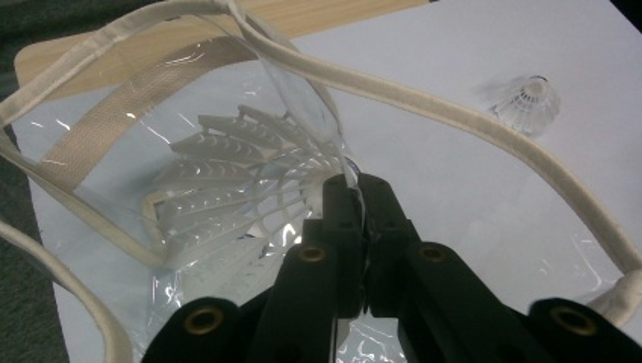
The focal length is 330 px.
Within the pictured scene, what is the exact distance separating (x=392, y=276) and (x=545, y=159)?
103 mm

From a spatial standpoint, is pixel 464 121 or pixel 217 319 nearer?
pixel 217 319

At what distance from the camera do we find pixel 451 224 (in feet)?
1.105

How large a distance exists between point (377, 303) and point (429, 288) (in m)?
0.022

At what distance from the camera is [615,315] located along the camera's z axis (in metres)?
0.087

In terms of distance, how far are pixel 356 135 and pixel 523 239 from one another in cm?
20.6

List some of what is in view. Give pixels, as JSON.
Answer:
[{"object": "white shuttlecock", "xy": [229, 173]}]

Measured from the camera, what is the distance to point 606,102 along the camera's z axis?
16.97 inches

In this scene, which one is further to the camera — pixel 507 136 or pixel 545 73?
pixel 545 73

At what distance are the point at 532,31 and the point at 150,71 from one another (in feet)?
1.639

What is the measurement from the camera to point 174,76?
0.748ft

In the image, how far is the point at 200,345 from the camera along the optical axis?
0.052 metres

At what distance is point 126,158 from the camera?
31.4 cm

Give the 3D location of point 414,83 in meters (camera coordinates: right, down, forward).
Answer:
(0.112, -0.118, 0.397)

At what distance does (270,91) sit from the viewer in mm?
363

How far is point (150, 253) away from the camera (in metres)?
0.250

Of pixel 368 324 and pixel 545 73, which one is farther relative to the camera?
pixel 545 73

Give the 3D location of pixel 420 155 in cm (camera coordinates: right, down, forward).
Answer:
(10.9, -2.9, 36.2)
